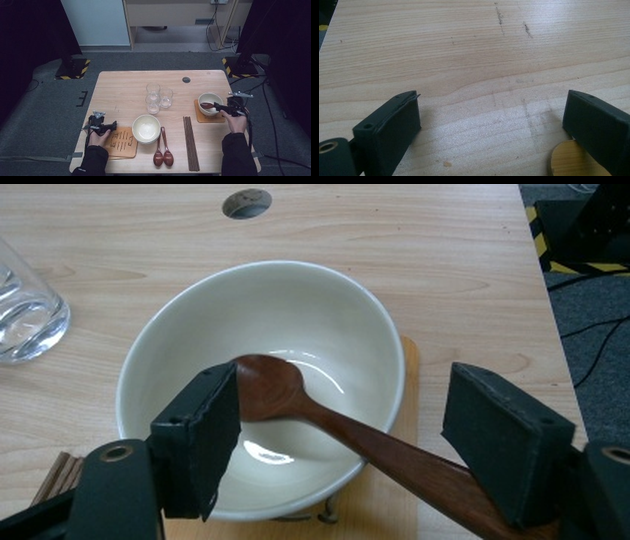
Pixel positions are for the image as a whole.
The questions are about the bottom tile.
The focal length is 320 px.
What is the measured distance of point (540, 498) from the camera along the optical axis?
67mm

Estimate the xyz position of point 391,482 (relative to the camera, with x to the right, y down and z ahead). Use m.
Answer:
(0.040, 0.063, 0.167)

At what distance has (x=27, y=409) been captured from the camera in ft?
0.708

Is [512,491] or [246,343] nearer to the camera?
[512,491]

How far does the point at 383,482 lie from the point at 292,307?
0.106 meters

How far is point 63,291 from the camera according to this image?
276 millimetres

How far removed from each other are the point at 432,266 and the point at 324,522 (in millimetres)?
197

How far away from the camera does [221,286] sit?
0.167 meters

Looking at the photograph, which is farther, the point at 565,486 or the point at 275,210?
the point at 275,210

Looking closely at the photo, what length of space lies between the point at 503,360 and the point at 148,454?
20.4 cm

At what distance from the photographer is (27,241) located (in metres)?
0.319

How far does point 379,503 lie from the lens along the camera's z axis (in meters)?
0.162

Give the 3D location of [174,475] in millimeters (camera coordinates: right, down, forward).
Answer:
(-30, 24, 68)

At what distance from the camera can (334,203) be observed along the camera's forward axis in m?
0.300

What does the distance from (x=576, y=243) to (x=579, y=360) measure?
43.7cm

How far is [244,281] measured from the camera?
0.169m

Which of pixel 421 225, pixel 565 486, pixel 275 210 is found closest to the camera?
pixel 565 486
